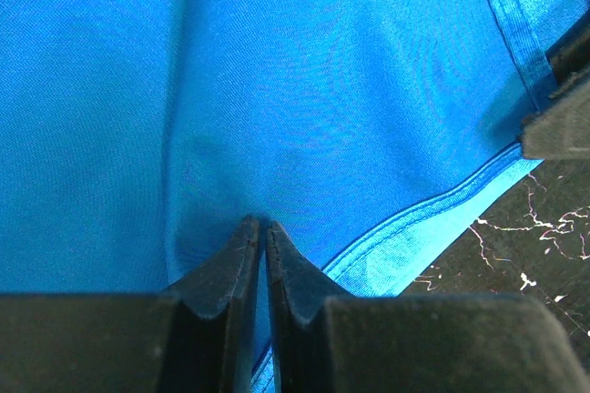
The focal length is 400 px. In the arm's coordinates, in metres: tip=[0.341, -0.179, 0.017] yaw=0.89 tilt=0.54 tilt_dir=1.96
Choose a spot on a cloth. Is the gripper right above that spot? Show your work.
Cloth: pixel (138, 97)
Going straight down, the gripper lands at: (260, 225)
Offset right in the picture ≈ -0.038 m
Offset up in the picture ≈ 0.050 m
Picture right, in the arm's axes = (cos(yaw), sin(yaw)) = (cos(0.89), sin(0.89)) = (0.629, 0.777)
Picture up, in the arm's axes = (-sin(yaw), cos(yaw)) = (-0.777, 0.629)
Move = offset right * picture right + offset up * picture up = -0.038 * (0.629, 0.777) + 0.050 * (-0.777, 0.629) = (-0.063, 0.002) m
Goal = tip + move = (0.341, -0.179) + (-0.063, 0.002) = (0.278, -0.177) m
Length of the move = sqrt((-0.063)^2 + 0.002^2) = 0.063 m
Lined up (within 0.02 m)? 0.063 >= 0.02, so no
